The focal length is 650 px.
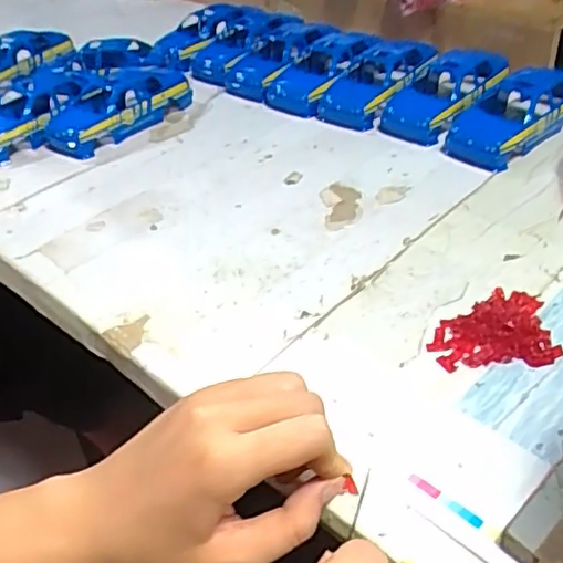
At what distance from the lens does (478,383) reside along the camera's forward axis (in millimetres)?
310

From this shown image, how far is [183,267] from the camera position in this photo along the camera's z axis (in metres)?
0.40

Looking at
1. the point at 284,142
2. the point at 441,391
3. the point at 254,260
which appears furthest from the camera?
the point at 284,142

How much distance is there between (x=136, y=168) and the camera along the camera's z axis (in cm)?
50.4

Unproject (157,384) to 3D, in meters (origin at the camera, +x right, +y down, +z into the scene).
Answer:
(-0.064, 0.053, 0.341)

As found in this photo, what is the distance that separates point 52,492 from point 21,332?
0.33 metres

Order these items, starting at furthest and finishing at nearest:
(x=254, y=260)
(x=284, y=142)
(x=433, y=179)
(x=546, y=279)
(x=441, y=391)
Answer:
(x=284, y=142), (x=433, y=179), (x=254, y=260), (x=546, y=279), (x=441, y=391)

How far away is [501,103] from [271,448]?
0.38 m

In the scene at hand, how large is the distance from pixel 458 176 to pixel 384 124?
0.09m

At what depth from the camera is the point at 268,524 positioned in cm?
25.8

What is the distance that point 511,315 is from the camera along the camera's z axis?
0.33 metres

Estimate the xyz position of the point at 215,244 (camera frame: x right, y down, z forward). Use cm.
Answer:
(-4.2, -2.3, 41.6)

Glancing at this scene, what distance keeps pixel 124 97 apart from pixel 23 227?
158mm

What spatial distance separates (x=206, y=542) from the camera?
251mm

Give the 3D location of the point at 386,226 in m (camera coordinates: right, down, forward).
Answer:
(0.067, -0.035, 0.412)

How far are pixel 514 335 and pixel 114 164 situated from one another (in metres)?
0.33

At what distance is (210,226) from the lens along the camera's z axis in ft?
1.42

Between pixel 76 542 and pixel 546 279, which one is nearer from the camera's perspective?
pixel 76 542

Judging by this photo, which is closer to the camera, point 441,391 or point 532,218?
point 441,391

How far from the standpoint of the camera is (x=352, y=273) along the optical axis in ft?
1.24

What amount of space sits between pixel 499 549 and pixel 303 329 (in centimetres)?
14.6

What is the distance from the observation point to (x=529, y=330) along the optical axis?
321 millimetres

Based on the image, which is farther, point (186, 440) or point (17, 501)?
point (17, 501)
